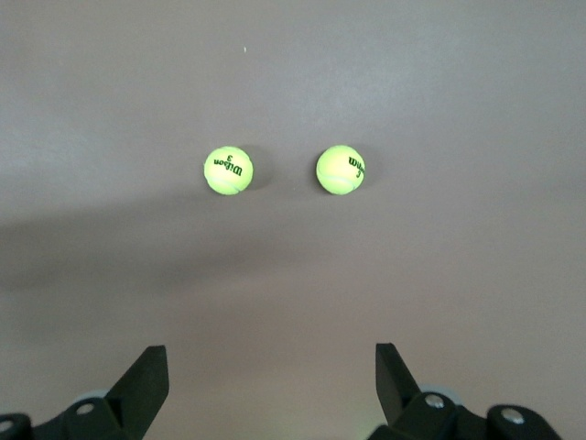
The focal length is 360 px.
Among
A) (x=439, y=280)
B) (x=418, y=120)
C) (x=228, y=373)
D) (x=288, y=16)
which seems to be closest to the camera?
(x=288, y=16)

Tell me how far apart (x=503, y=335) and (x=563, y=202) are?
0.240 metres

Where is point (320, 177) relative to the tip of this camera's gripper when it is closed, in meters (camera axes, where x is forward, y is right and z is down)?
(0.332, 0.047, -0.121)

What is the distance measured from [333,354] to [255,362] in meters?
0.136

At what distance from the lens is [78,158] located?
1.745 feet

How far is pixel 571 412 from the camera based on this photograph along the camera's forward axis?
25.11 inches

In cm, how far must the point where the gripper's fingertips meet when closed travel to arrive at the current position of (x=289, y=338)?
46.2

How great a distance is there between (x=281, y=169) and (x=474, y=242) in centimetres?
32.9

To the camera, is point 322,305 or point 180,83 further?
point 322,305

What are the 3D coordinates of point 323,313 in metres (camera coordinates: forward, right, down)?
(0.593, 0.048, 0.154)

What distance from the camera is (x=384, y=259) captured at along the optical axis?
571 mm

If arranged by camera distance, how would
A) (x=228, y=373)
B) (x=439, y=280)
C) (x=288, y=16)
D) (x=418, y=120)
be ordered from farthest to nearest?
(x=228, y=373) → (x=439, y=280) → (x=418, y=120) → (x=288, y=16)

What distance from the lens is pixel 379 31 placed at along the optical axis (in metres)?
0.493

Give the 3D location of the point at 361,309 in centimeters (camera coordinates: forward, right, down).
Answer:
(59.1, 11.0, 14.7)

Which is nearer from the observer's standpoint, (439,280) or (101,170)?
(101,170)

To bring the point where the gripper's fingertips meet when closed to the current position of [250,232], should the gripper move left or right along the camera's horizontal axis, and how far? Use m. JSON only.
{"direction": "left", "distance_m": 0.060}

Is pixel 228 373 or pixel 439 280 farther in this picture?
pixel 228 373

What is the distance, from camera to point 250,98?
1.688 feet

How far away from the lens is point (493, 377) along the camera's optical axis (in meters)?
0.622

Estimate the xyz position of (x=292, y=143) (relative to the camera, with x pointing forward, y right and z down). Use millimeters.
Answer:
(529, -4, -116)

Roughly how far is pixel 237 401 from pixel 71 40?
24.81 inches

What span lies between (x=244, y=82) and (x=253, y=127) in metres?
0.065

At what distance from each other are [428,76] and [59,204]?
59.2 cm

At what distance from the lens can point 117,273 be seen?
1.886ft

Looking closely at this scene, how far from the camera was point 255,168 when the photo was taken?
53.8 cm

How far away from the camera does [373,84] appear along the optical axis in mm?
510

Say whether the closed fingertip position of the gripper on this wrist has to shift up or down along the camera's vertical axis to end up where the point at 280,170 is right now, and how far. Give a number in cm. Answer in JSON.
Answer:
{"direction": "up", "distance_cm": 13.6}
